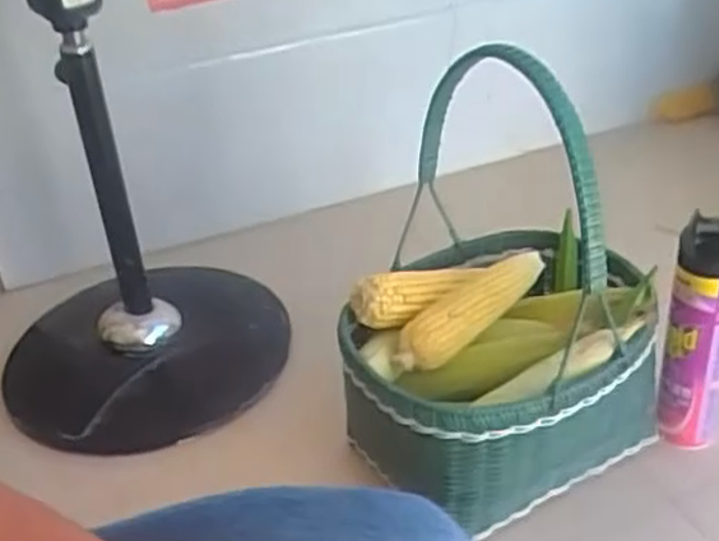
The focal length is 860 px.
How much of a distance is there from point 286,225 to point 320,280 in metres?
0.12

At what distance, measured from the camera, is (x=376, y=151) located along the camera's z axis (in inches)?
56.16

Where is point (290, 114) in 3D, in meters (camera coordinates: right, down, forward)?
(-0.114, -0.257, 1.414)

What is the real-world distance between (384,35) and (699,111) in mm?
627

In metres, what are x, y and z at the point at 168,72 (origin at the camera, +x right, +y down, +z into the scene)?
(-0.306, -0.319, 1.379)

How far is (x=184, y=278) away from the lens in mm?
1296

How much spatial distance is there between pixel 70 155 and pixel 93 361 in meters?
0.28

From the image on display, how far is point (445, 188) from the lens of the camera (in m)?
1.63

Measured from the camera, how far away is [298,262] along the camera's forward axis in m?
1.56

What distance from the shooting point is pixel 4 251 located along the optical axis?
1.38m

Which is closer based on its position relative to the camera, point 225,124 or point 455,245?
point 455,245

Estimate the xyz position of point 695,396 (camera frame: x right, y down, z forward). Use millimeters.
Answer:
(358, 134, 918)

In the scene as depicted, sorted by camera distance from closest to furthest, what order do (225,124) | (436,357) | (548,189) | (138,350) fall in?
(436,357)
(138,350)
(225,124)
(548,189)

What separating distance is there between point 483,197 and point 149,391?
750 mm

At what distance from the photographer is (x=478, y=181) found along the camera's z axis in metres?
1.61

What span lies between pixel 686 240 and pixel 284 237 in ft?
2.74

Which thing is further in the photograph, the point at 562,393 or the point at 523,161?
the point at 523,161

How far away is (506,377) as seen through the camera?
2.815ft

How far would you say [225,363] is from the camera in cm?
119.4

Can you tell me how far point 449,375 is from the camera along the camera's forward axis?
88.3 centimetres

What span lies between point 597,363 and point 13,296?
0.96 meters

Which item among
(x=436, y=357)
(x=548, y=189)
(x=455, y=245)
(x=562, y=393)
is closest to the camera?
(x=562, y=393)
